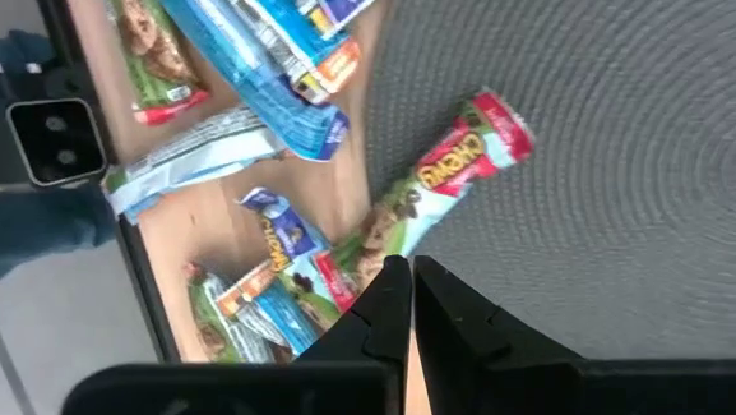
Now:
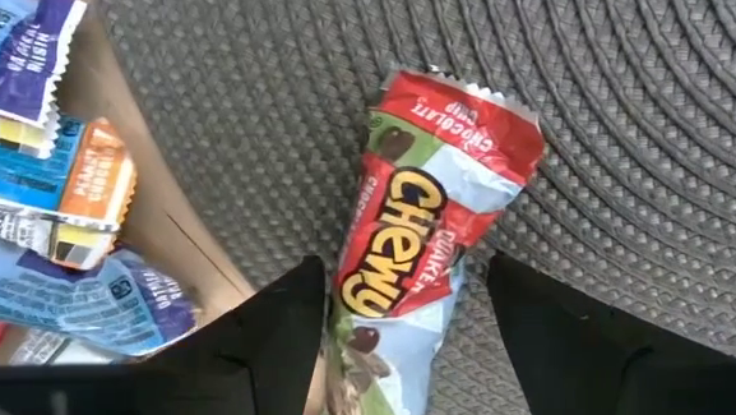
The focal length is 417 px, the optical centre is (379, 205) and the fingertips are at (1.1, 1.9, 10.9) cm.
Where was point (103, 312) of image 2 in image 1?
[311, 128]
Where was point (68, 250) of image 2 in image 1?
[305, 88]
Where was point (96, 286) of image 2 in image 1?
[318, 115]
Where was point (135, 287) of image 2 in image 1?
[329, 126]
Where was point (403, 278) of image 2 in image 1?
[448, 177]
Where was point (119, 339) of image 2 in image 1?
[303, 144]
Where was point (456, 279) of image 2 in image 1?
[464, 191]
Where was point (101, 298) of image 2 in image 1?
[317, 121]
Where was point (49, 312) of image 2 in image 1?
[290, 112]
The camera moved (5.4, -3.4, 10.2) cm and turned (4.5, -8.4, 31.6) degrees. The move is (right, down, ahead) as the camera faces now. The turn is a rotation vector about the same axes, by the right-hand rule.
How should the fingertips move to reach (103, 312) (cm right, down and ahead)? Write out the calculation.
In image 1: (311, 128)
Lens distortion: small
With the camera's turn undone = (311, 128) rotated by (-4.5, 8.4, -31.6) degrees = (349, 190)
Shift in x = 349 − 103 = 246 px
Pixels from centre = 349 − 379 = -30 px
Depth = (focal length × move right − pixels from centre × move ahead) ÷ shift = (417 × 5.4 − (-30) × 10.2) ÷ 246 = (2251.8 − (-306)) ÷ 246 = 2557.8 ÷ 246 = 10.4 cm
Right of the camera = (x − centre x) × depth ÷ focal length = (103 − 379) × 10.4 ÷ 417 = -6.9 cm
Down from the camera = (y − centre y) × depth ÷ focal length = (312 − 205) × 10.4 ÷ 417 = 2.7 cm
From the fingertips = (right, down, depth) − fingertips = (-6.9, 2.7, 10.4) − (1.1, 1.9, 10.9) = (-8.0, 0.8, -0.5) cm
Between the fingers? no
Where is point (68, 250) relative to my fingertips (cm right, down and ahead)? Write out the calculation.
In image 1: (305, 88)
Lens distortion: small
With the camera's turn undone = (305, 88) rotated by (-4.5, 8.4, -31.6) degrees = (325, 161)
Shift in x = 325 − 68 = 257 px
Pixels from centre = 325 − 379 = -54 px
Depth = (focal length × move right − pixels from centre × move ahead) ÷ shift = (417 × 5.4 − (-54) × 10.2) ÷ 257 = (2251.8 − (-550.8)) ÷ 257 = 2802.6 ÷ 257 = 10.9 cm
Right of the camera = (x − centre x) × depth ÷ focal length = (68 − 379) × 10.9 ÷ 417 = -8.1 cm
Down from the camera = (y − centre y) × depth ÷ focal length = (250 − 205) × 10.9 ÷ 417 = 1.2 cm
From the fingertips = (right, down, depth) − fingertips = (-8.1, 1.2, 10.9) − (1.1, 1.9, 10.9) = (-9.2, -0.7, 0.0) cm
Between the fingers? no
